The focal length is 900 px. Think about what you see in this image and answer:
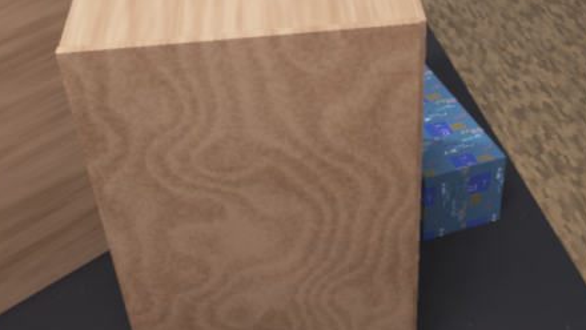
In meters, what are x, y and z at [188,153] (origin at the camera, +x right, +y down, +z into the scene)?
(-0.061, -0.006, 0.523)

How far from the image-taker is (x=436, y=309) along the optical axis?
0.729 meters

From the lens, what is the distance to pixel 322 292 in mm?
597

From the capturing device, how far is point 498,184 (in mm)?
784

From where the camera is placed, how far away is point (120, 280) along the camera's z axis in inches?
22.94

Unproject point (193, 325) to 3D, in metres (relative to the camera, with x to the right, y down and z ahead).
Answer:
(-0.068, 0.110, 0.612)

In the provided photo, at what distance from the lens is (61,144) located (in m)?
0.725

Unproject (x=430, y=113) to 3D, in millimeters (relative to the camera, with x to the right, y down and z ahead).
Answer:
(125, -46, 823)

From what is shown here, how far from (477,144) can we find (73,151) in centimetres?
34.2

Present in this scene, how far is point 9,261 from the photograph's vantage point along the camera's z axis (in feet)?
2.425

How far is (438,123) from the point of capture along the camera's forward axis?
0.811m

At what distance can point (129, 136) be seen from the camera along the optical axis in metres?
0.514

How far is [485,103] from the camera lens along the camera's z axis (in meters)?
2.227
